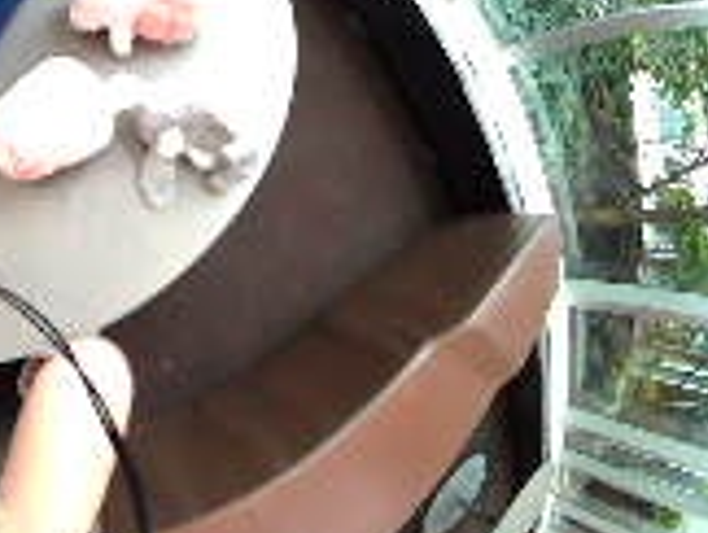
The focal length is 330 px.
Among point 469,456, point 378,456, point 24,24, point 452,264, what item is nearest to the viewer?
point 24,24

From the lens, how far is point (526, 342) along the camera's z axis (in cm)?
98.3

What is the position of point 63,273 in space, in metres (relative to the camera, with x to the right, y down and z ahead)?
(-0.309, 0.008, 0.264)

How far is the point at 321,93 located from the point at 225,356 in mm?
886

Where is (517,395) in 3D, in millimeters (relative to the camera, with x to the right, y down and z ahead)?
(1087, 790, 2018)

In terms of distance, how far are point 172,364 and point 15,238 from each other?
0.635 m

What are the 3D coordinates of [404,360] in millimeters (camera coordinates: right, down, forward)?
(115, 202, 728)

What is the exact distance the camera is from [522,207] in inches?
48.36

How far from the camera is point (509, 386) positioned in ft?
6.705

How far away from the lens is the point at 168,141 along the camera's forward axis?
0.296 m

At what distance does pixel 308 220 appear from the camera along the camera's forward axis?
0.998 m

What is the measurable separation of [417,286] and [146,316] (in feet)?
2.472

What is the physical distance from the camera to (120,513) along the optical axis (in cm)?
40.9

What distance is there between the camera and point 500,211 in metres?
1.263

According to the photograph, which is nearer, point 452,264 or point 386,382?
point 386,382

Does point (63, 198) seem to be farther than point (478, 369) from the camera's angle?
No

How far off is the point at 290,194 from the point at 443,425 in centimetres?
76.5

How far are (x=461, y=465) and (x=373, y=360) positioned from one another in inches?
68.77

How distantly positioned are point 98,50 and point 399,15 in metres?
1.066

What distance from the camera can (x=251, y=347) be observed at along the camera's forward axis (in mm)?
900

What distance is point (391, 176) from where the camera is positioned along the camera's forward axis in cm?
119.0

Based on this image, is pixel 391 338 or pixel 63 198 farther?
pixel 391 338

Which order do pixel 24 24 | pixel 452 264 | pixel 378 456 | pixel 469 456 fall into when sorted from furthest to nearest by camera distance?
pixel 469 456, pixel 452 264, pixel 378 456, pixel 24 24
